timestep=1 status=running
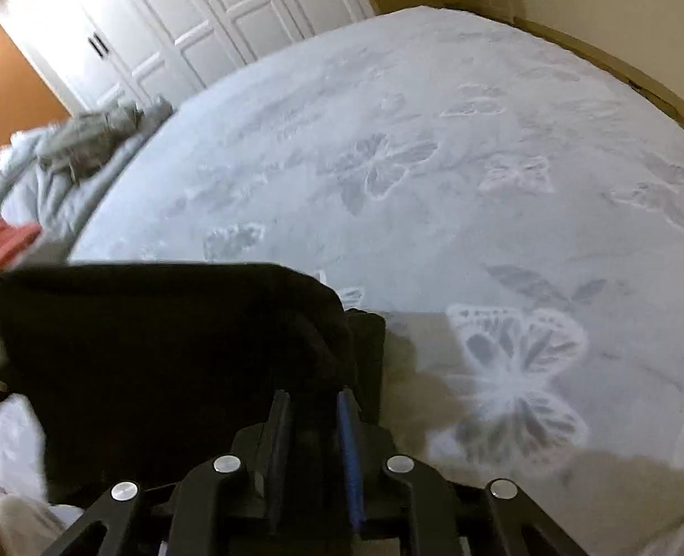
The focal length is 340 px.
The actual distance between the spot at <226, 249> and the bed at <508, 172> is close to 28.8 centimetres.
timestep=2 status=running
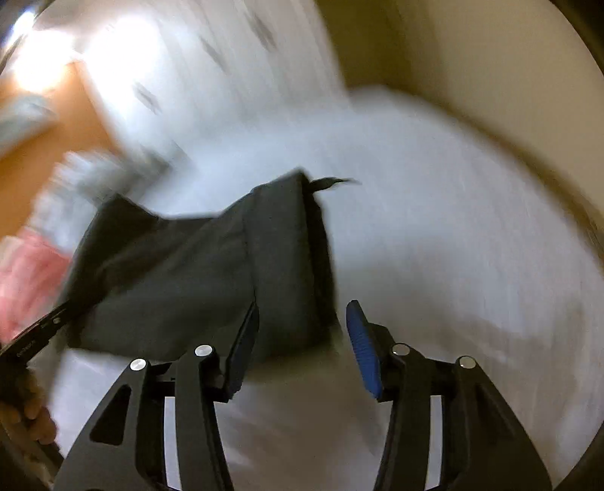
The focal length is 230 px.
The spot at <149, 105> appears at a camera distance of 169.3 centimetres.
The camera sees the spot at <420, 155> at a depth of 65.4 centimetres.
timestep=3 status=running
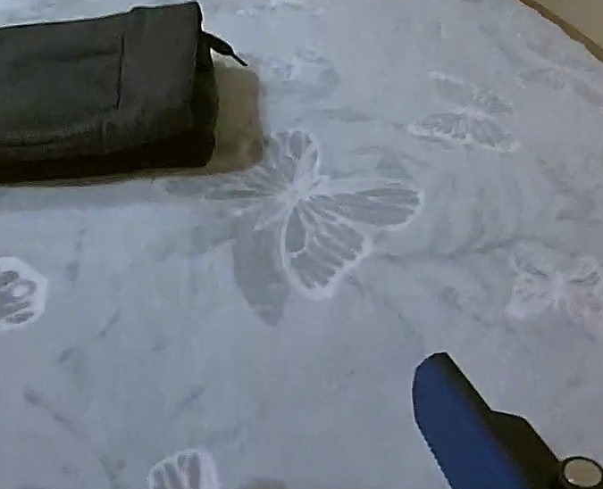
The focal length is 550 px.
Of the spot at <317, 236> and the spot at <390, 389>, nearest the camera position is the spot at <390, 389>.
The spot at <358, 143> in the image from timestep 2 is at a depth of 91.9 centimetres.
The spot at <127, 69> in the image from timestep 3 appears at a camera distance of 30.6 centimetres.
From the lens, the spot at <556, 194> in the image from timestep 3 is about 32.5 centimetres away.
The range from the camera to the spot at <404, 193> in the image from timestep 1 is 29.6 centimetres.
